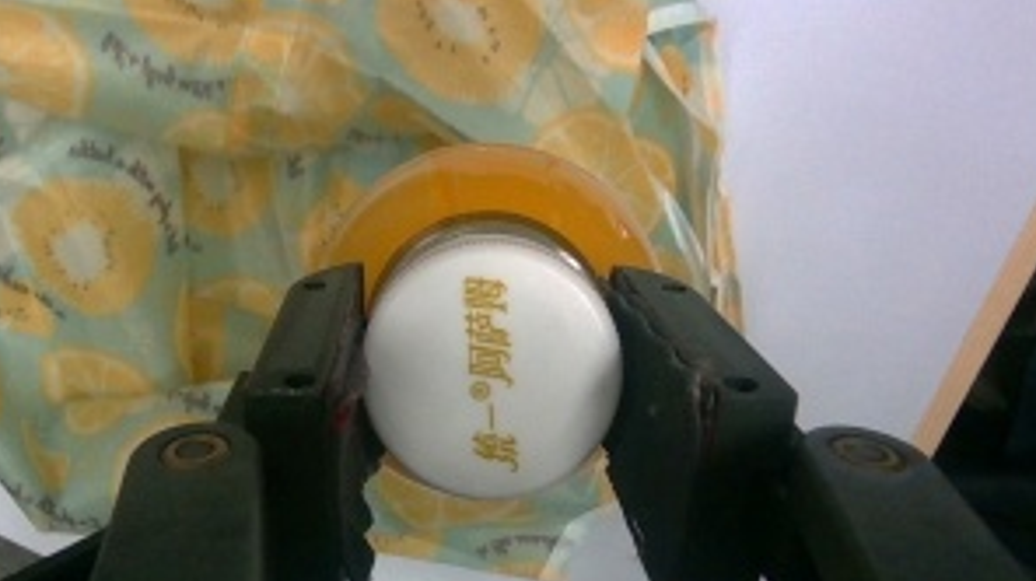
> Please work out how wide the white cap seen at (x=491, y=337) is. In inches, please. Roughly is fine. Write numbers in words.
One inch
